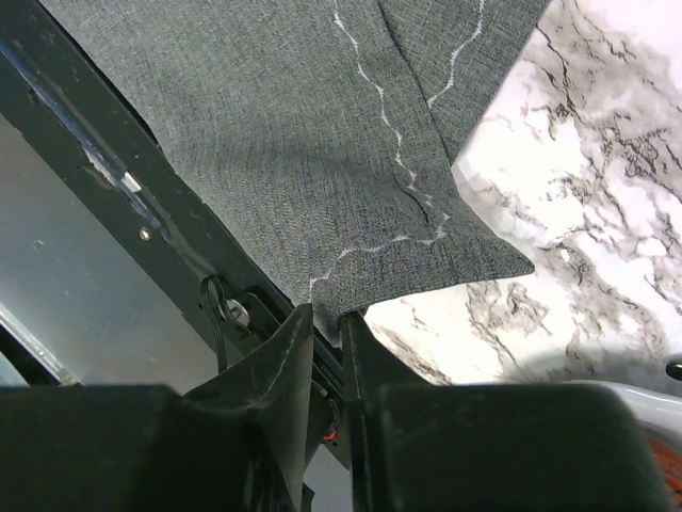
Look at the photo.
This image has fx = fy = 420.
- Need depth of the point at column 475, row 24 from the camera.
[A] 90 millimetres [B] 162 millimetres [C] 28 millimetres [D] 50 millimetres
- B
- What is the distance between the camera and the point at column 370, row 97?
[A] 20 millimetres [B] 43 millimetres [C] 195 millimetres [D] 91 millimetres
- C
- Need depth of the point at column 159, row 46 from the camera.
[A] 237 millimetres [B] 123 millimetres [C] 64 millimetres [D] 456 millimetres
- A
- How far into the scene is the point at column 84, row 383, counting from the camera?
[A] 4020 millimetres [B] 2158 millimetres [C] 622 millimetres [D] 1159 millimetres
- C
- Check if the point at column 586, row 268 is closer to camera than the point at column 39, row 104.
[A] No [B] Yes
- B
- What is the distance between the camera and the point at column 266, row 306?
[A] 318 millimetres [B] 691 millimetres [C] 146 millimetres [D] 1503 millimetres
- A
